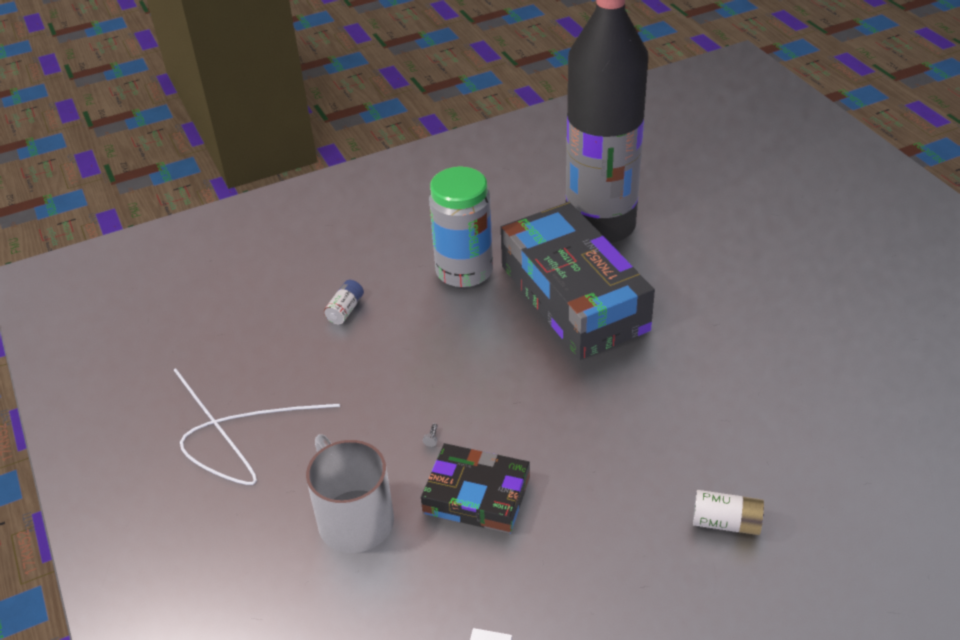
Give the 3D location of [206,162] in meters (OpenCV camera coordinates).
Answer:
(-0.760, -0.438, 3.009)

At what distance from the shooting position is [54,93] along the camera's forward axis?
330.9cm

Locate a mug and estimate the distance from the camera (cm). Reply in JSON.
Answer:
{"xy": [348, 481], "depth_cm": 104.5}

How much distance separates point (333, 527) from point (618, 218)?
0.531 metres

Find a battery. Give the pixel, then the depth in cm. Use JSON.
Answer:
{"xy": [728, 512], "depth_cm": 98.8}

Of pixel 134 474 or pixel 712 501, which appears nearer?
pixel 712 501

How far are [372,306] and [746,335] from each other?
42.4 cm

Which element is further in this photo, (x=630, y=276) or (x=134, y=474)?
(x=630, y=276)

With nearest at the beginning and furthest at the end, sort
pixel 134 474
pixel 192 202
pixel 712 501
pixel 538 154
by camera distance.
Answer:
pixel 712 501 → pixel 134 474 → pixel 538 154 → pixel 192 202

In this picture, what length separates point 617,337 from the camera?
1.183 meters

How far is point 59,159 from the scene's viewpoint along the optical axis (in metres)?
3.049

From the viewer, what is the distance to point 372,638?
37.13 inches

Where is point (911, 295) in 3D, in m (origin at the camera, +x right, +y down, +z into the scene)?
(0.490, -0.028, 1.230)

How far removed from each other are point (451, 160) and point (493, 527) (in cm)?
60.4

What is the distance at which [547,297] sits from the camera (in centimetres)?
119.8

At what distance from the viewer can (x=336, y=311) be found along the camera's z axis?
1.218 meters

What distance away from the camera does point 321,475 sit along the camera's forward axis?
3.329 ft

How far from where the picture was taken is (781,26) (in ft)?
11.234

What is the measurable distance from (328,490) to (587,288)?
35.2cm
